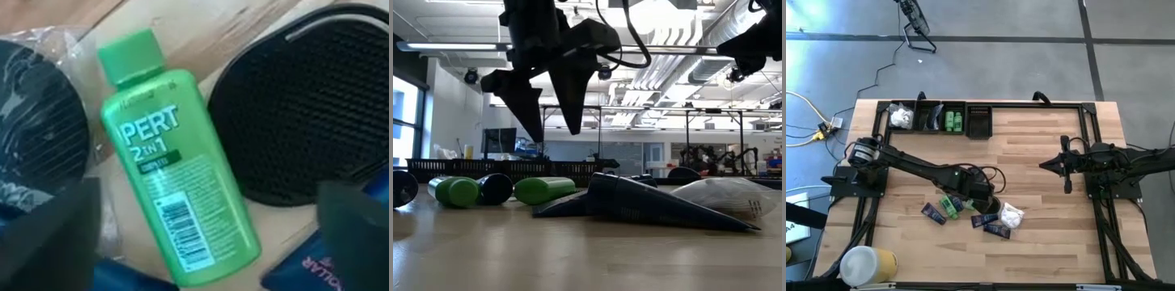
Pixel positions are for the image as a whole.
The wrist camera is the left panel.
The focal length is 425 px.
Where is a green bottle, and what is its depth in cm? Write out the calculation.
Location: (170, 185)
Edge pixels: (124, 38), (219, 278)
Size in pixels = sqrt((219 - 124)^2 + (278 - 38)^2) = 258 px
Actual size: about 9.6 cm
Distance = focal length * actual size / size in pixels = 425 * 9.6 / 258 = 15.8 cm
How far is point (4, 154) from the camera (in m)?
0.164
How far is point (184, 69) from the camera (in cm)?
15.7
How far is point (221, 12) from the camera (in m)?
0.173
